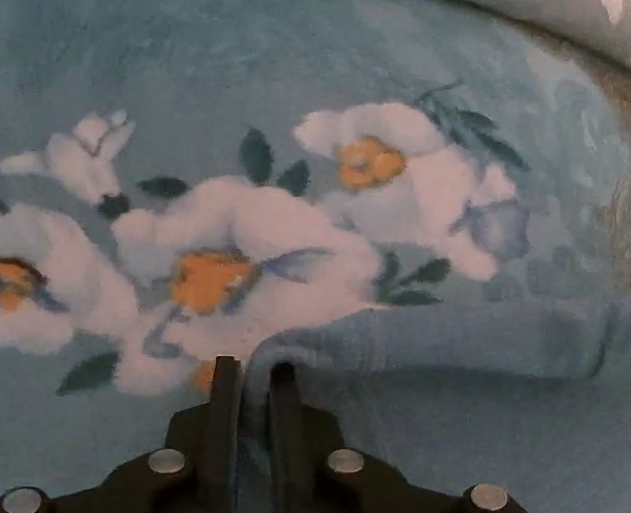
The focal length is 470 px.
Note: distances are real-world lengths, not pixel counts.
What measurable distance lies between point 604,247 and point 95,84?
240 mm

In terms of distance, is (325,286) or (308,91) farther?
(308,91)

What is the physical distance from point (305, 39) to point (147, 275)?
0.423ft

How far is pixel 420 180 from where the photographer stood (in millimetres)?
178

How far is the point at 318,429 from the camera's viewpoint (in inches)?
3.54

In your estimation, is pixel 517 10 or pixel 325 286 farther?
pixel 517 10

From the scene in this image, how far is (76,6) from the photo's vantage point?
0.165 meters

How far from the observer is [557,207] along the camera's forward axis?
0.200 metres

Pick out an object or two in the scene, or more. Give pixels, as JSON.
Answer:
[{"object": "blue garment", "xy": [476, 339]}]

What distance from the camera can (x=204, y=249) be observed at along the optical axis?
0.140m

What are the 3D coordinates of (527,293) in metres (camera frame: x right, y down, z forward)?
(0.085, 0.015, 0.172)

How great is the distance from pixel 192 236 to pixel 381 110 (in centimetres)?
9.8

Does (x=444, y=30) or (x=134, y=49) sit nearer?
(x=134, y=49)

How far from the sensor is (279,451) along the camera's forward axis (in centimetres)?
8.2

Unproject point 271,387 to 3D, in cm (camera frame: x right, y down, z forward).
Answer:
(-1.0, 3.1, 10.6)

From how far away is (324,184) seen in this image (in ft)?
0.534

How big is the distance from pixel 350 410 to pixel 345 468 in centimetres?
5.4

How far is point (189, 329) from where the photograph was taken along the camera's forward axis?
0.422 ft
